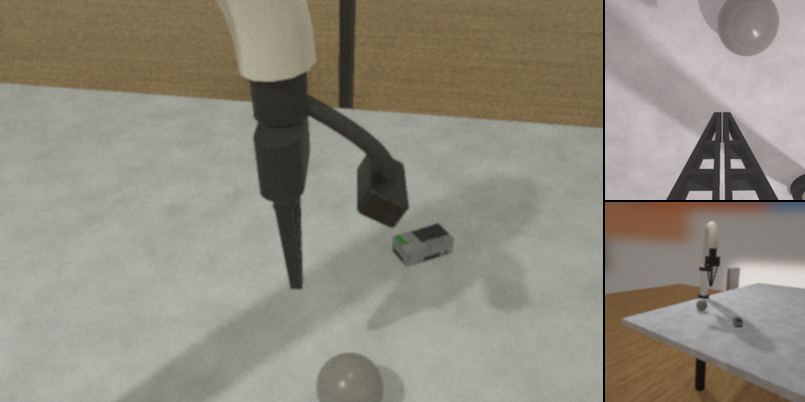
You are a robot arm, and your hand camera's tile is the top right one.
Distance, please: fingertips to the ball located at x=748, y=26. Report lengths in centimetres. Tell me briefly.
The ball located at x=748, y=26 sits 9.4 cm from the gripper's fingertips.

